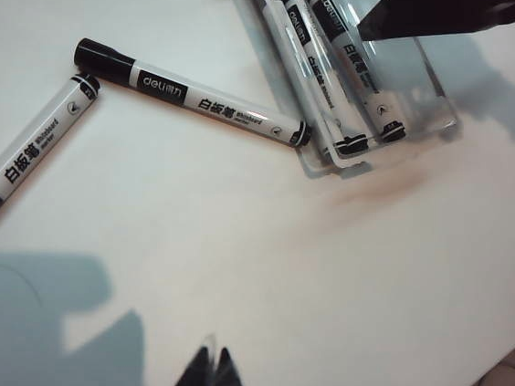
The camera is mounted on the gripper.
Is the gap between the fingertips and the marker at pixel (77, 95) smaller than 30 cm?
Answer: yes
